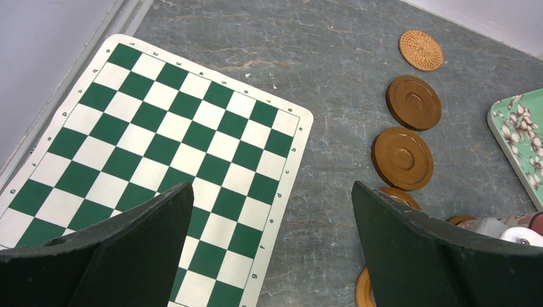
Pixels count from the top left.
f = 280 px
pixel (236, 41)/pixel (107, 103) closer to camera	pixel (107, 103)
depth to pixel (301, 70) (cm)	47.4
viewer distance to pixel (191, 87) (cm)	41.5
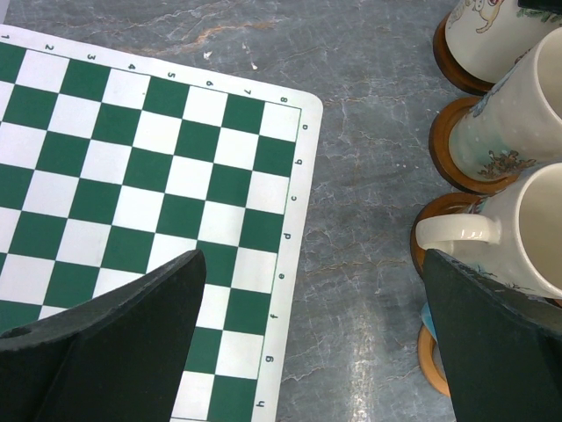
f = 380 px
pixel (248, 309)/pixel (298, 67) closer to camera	pixel (248, 309)
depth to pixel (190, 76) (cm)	38.3
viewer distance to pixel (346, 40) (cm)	40.9
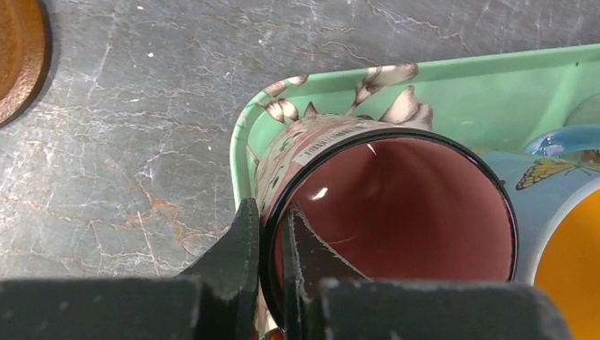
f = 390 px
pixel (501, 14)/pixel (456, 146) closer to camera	pixel (456, 146)
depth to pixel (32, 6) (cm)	18.9
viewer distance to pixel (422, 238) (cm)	16.6
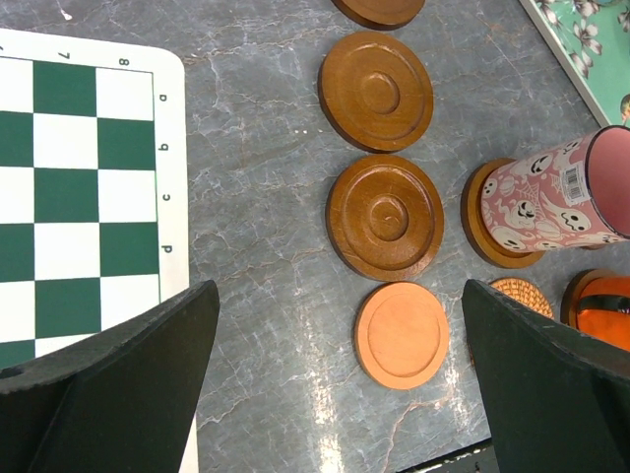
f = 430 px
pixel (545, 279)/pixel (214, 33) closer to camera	pixel (214, 33)
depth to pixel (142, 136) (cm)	31.5
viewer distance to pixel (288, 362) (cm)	33.0
